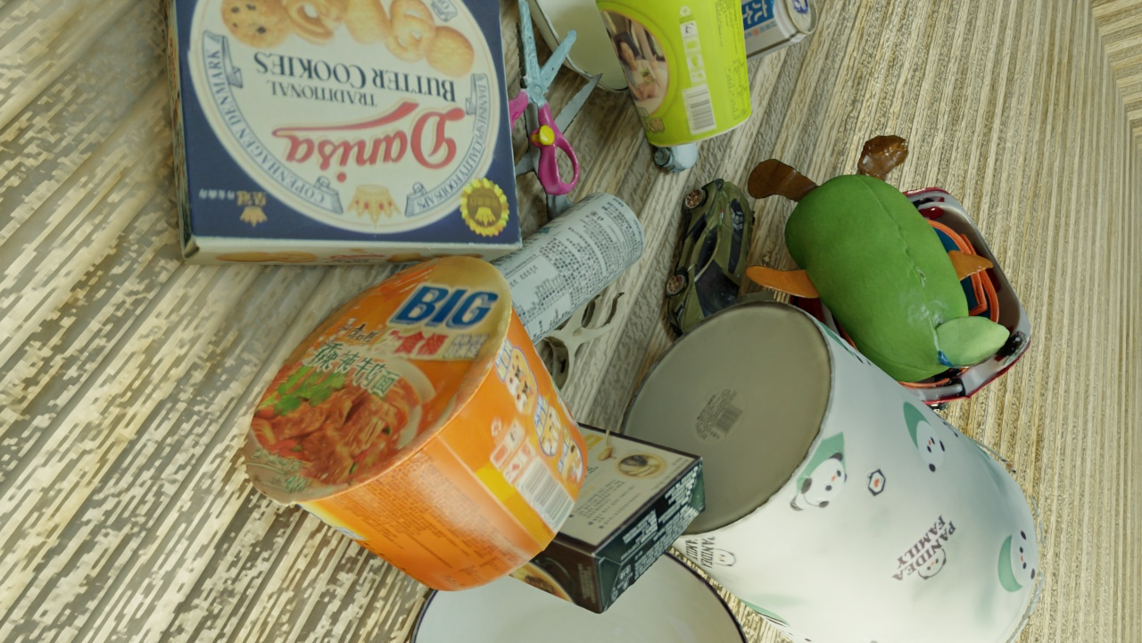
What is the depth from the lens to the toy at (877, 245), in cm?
68.7
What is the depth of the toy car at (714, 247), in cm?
70.7
